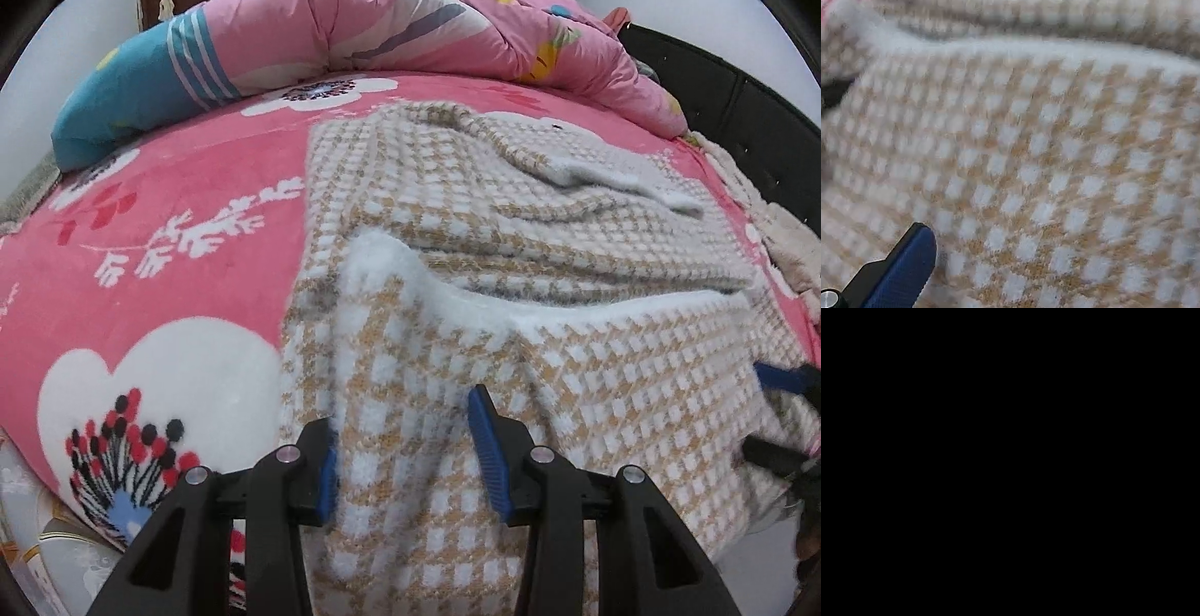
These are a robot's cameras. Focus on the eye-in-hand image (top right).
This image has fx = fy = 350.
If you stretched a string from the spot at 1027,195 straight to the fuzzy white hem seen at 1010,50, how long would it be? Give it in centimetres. 6.4 cm.
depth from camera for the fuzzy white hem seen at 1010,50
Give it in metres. 0.144 m.
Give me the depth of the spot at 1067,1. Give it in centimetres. 13.6 cm.
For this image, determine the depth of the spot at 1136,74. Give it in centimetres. 11.2 cm.
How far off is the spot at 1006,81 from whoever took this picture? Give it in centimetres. 13.9 cm.
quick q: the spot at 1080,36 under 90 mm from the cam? No.
